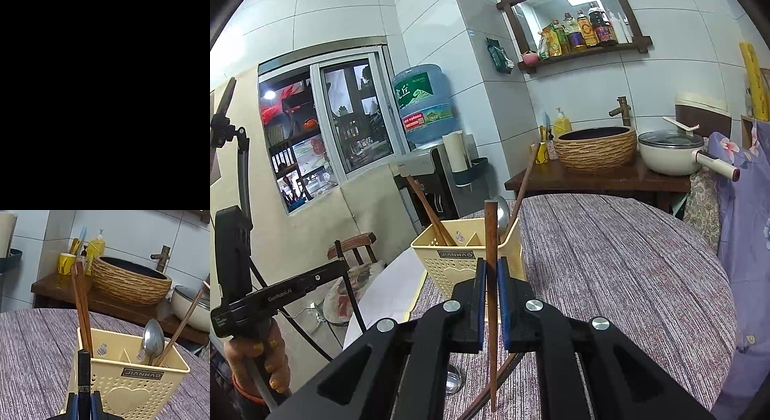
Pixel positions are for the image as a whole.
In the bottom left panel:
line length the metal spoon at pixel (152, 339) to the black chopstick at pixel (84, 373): 8.2 inches
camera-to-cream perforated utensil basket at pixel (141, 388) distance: 10.2 inches
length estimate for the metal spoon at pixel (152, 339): 2.3 inches
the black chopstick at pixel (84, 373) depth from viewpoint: 4.6 inches
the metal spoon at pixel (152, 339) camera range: 11.8 inches
